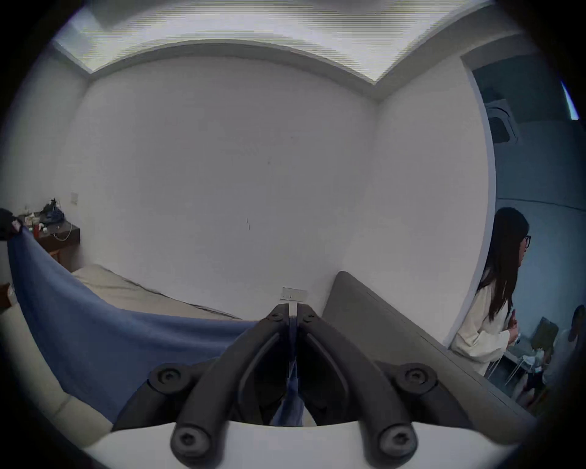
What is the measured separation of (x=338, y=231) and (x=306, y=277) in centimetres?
36.8

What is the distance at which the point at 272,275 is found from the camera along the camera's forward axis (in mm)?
1092

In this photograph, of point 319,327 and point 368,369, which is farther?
point 319,327

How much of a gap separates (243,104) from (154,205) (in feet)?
2.852

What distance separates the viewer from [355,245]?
3.663ft

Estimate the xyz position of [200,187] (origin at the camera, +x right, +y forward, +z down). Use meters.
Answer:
(-0.555, 0.931, -0.290)

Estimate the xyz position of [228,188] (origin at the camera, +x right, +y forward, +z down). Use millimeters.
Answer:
(-381, 965, -274)

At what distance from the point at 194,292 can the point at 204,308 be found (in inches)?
5.28

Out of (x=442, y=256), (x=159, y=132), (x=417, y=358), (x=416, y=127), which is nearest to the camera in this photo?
(x=417, y=358)

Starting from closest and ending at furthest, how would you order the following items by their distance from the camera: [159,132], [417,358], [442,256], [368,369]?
[368,369] < [417,358] < [442,256] < [159,132]

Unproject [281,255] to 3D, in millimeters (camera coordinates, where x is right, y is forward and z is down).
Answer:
(-71, 1081, 128)

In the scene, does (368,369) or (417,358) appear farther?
(417,358)

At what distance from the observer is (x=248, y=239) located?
1.031m

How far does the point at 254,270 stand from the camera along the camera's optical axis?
3.496 ft

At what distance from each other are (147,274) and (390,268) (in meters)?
1.517

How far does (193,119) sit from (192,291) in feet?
3.754

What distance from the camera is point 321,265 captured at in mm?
1138

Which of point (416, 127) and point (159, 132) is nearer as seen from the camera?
point (416, 127)

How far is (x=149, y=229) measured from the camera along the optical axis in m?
0.897

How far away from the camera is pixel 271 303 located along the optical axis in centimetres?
112.1

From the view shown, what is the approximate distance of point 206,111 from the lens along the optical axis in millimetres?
851

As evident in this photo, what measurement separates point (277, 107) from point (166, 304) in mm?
1493

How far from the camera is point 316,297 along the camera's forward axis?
3.840ft
